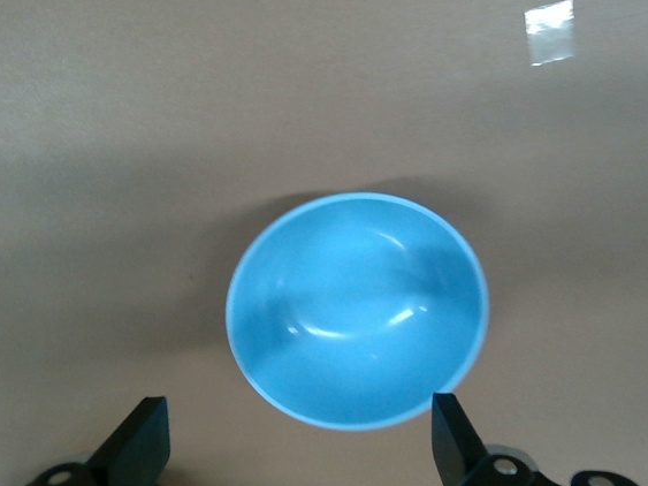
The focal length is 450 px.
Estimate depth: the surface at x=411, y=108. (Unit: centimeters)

25.4 centimeters.

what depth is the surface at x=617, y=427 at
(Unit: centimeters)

32.7 centimeters.

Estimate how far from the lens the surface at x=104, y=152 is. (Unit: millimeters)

255 millimeters.

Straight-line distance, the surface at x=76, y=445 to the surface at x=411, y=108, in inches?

12.6 inches.

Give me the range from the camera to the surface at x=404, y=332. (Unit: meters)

0.275 meters.

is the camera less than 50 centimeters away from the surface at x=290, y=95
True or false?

True.

